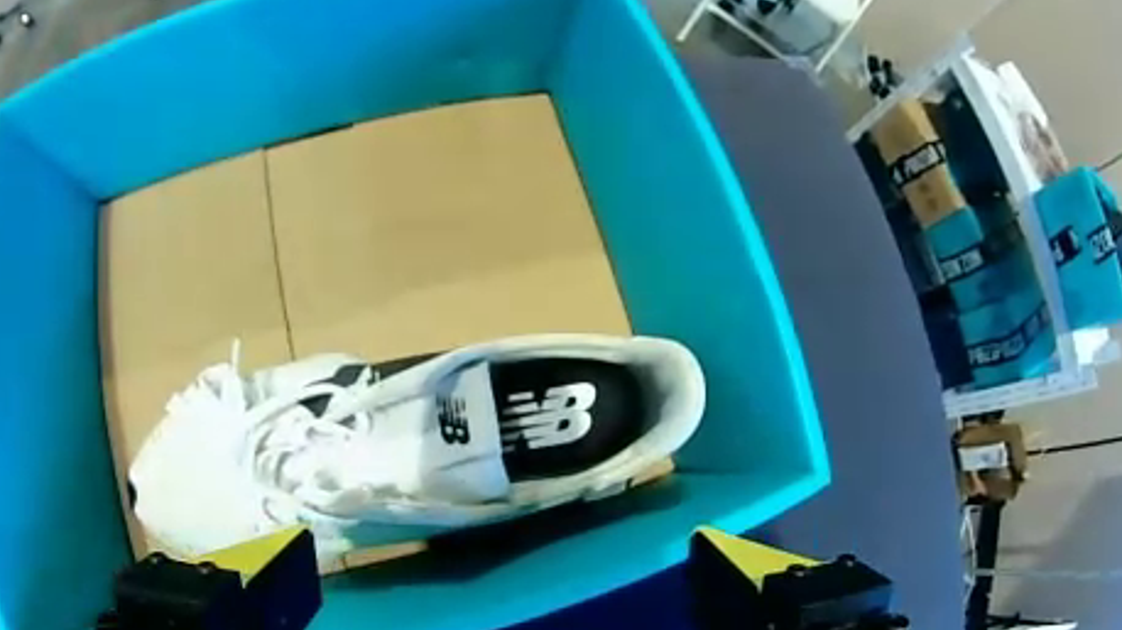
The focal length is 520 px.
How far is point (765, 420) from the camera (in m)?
0.211
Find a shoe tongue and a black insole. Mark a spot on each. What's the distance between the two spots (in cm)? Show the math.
Shoe tongue: at (434, 442), depth ≈ 19.1 cm
Black insole: at (572, 413), depth ≈ 26.3 cm
Difference in the image plane ≈ 6.1 cm
Depth difference = 26.3 - 19.1 = 7.2 cm
Straight-line distance = sqrt(difference in the image plane^2 + depth difference^2) = sqrt(6.1^2 + 7.2^2) = 9.4 cm
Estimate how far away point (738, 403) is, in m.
0.230
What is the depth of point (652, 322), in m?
0.296
